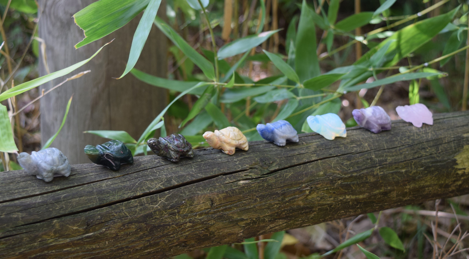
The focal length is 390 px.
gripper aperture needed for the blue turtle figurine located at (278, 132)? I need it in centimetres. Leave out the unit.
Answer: 2.6
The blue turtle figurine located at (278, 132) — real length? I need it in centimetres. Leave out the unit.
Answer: 4.5
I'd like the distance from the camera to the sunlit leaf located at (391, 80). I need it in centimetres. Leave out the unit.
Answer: 49.2
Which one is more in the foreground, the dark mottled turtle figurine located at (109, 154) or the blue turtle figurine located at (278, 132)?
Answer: dark mottled turtle figurine
